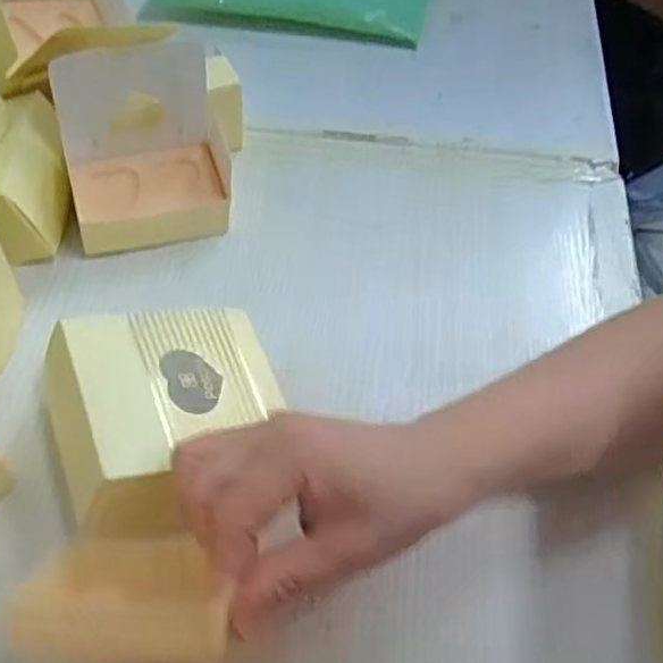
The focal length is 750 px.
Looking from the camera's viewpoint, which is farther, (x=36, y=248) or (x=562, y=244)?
(x=562, y=244)

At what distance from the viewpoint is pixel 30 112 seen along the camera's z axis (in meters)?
0.458

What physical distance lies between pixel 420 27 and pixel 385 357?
0.315 m

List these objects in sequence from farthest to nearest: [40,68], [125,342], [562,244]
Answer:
[562,244], [40,68], [125,342]

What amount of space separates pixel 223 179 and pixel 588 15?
353 millimetres

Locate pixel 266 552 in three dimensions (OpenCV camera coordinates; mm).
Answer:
(-26, 82, 279)

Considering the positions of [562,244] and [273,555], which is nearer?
[273,555]

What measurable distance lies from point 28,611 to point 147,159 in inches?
12.02

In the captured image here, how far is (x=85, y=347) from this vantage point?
1.185 feet

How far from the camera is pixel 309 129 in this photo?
556 mm

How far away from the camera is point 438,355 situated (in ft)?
1.568

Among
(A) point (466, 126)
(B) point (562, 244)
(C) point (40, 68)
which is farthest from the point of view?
(A) point (466, 126)

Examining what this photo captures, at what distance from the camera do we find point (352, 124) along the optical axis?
56.1 cm

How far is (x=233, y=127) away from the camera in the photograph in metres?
0.502

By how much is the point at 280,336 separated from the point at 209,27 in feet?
1.049

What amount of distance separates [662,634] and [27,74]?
0.461 m

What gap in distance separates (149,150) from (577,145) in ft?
0.995

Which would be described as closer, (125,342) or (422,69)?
(125,342)

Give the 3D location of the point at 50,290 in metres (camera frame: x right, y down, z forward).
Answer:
(-0.184, -0.027, 0.464)

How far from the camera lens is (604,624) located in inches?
14.54

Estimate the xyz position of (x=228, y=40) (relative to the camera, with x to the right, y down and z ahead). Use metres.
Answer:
(-0.090, -0.248, 0.630)

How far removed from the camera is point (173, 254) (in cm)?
47.8

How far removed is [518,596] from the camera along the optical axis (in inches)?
14.51
